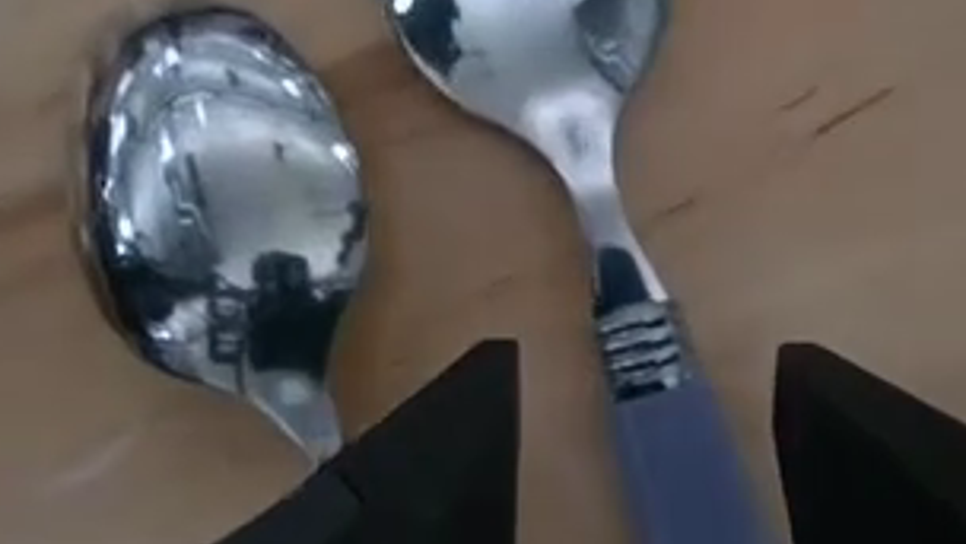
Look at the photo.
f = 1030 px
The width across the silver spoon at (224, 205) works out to 3.3 cm.
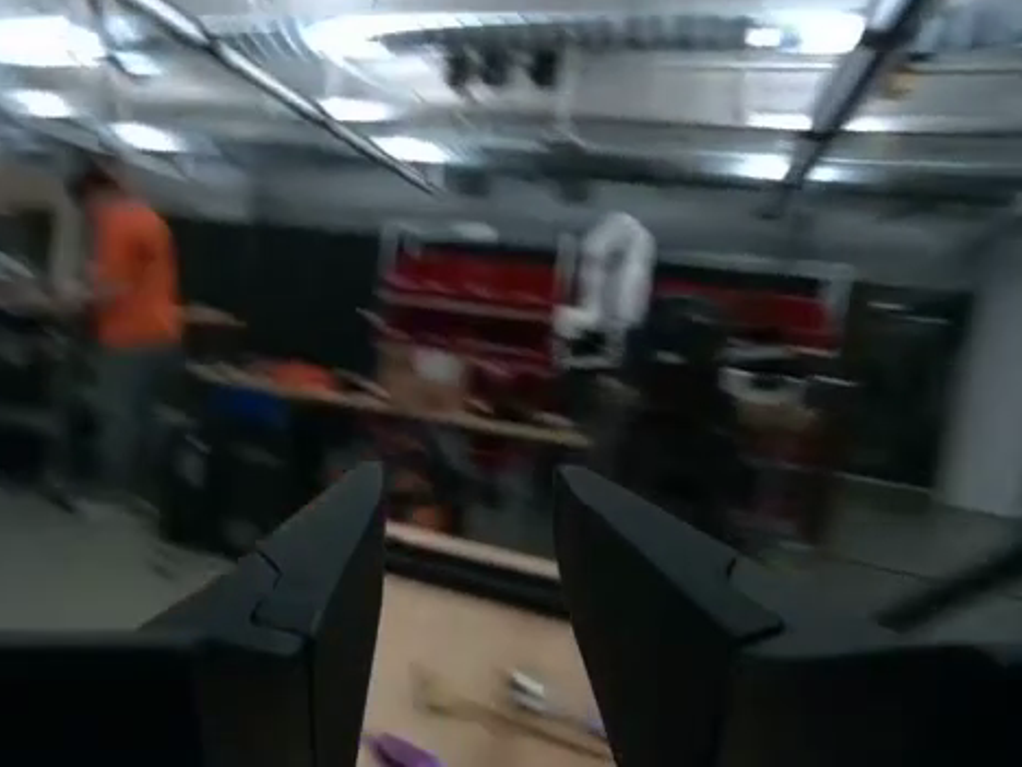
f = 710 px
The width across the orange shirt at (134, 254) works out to 37.2 cm.
